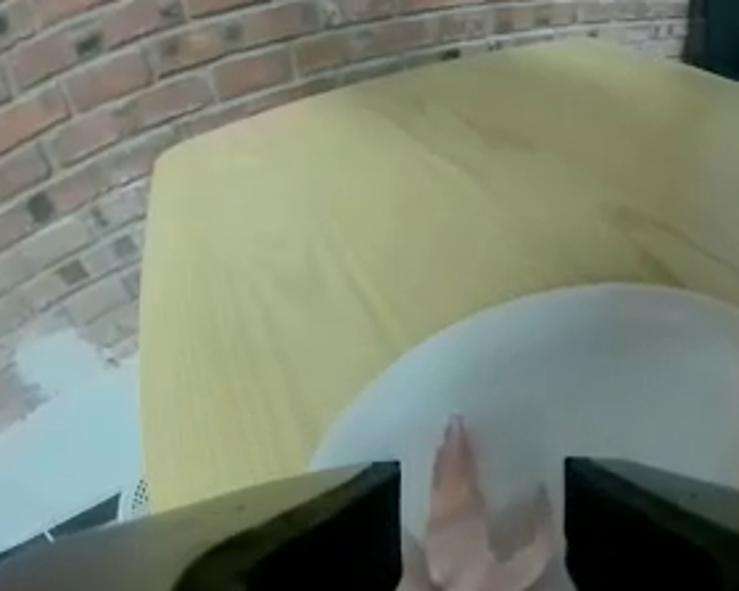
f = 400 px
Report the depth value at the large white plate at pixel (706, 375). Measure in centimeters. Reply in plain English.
Along the camera's viewing axis, the large white plate at pixel (706, 375) is 11.1cm out.

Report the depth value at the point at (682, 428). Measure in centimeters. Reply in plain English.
Along the camera's viewing axis, the point at (682, 428) is 10.8cm out.

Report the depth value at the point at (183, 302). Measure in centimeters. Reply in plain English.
Along the camera's viewing axis, the point at (183, 302) is 22.4cm out.

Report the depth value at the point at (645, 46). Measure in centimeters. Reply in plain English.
Along the camera's viewing axis, the point at (645, 46) is 75.0cm out.

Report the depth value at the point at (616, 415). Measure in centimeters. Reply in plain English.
Along the camera's viewing axis, the point at (616, 415) is 12.0cm out.

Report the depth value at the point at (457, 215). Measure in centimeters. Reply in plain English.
Along the camera's viewing axis, the point at (457, 215) is 22.1cm out.

